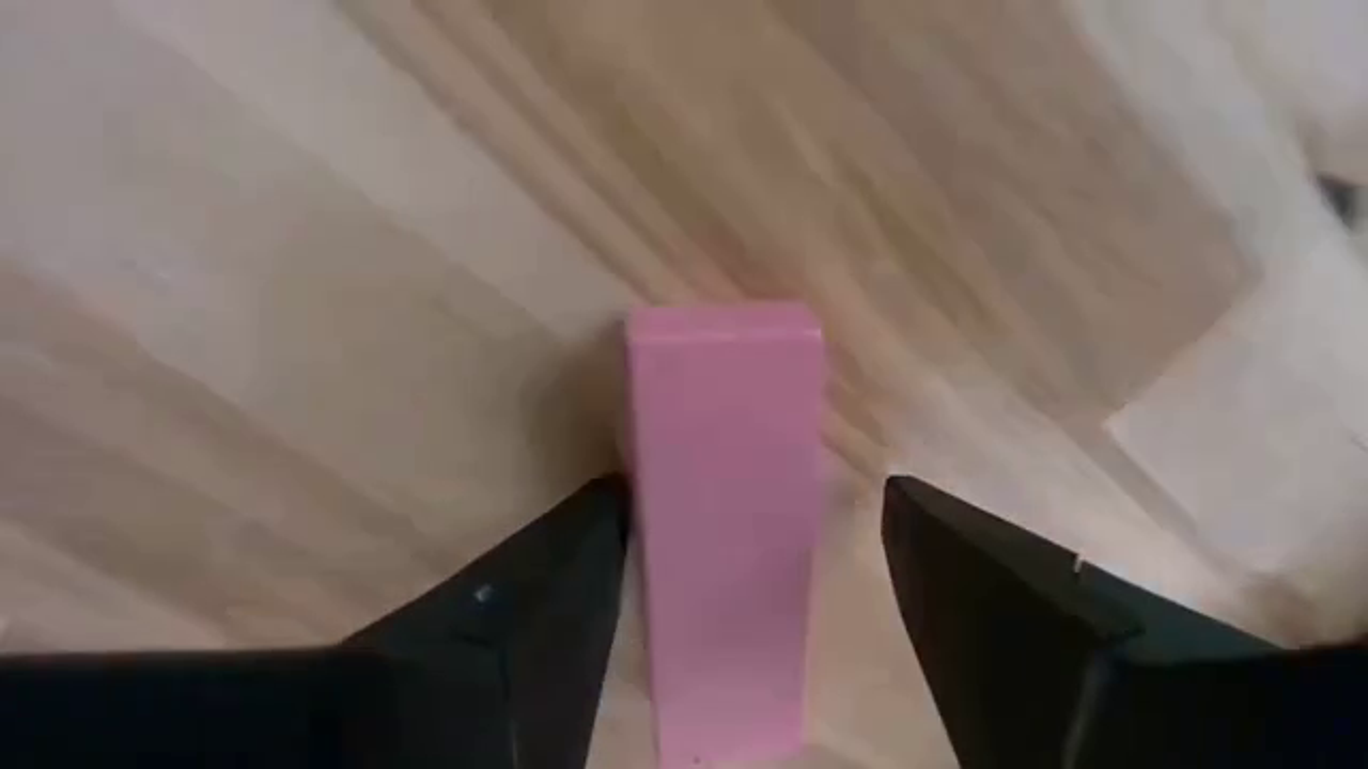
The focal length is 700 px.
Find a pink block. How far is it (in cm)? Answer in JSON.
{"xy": [729, 364], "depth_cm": 8.2}
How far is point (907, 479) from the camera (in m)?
0.104
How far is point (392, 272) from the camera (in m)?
0.084
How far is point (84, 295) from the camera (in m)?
0.080
